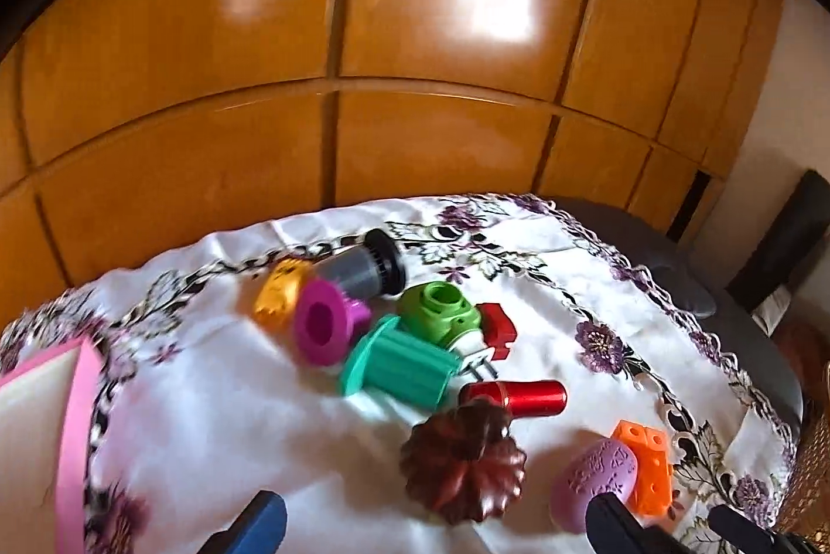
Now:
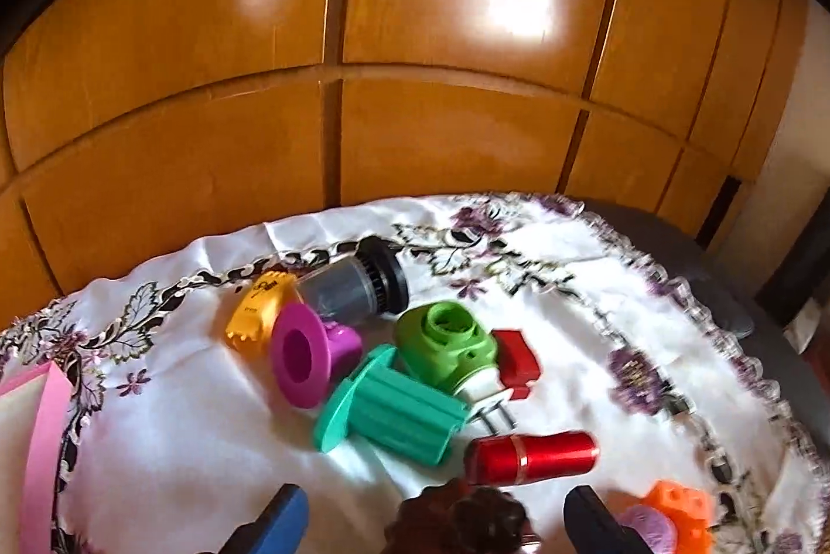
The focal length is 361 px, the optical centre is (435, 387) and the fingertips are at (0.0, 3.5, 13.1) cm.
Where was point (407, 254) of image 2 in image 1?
[401, 246]
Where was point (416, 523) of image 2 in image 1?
[425, 440]
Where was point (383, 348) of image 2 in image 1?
[390, 316]
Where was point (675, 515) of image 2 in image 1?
[636, 446]
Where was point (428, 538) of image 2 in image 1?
[436, 451]
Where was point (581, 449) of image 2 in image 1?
[554, 394]
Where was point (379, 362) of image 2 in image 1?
[388, 325]
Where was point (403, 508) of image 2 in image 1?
[414, 430]
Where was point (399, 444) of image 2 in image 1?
[406, 390]
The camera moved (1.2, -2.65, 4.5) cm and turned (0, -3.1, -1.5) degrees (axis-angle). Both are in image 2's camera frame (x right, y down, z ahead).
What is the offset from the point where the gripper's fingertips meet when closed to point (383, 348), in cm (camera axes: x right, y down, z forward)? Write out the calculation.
Same point in image 1: (390, 316)
Lens distortion: small
Corrected for the turn = (390, 316) rotated by (0, 3.1, 1.5) degrees = (412, 315)
Shift in y = 315 − 348 = -33 px
Pixels from centre = 315 − 387 = -72 px
Depth = (focal length × move down − pixels from centre × move ahead) ÷ shift = (361 × (-2.65) − (-72) × 4.5) ÷ (-33) = (-956.65 − (-324)) ÷ (-33) = -632.65 ÷ (-33) = 19.2 cm
Right of the camera = (x − centre x) × depth ÷ focal length = (383 − 435) × 19.2 ÷ 361 = -2.8 cm
Down from the camera = (y − centre y) × depth ÷ focal length = (348 − 387) × 19.2 ÷ 361 = -2.1 cm
From the fingertips = (right, down, depth) − fingertips = (-2.8, -2.1, 19.2) − (0.0, 3.5, 13.1) = (-2.8, -5.6, 6.1) cm
Between the fingers? no
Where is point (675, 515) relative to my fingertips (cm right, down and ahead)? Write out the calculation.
Same point in image 1: (636, 446)
Lens distortion: too large to triangulate
Depth by eye ≈ 15.5 cm
Right of the camera ≈ 13.0 cm
Down from the camera ≈ 6.9 cm
From the fingertips = (right, down, depth) − fingertips = (13.0, 6.9, 15.5) − (0.0, 3.5, 13.1) = (13.0, 3.4, 2.4) cm
Between the fingers? no
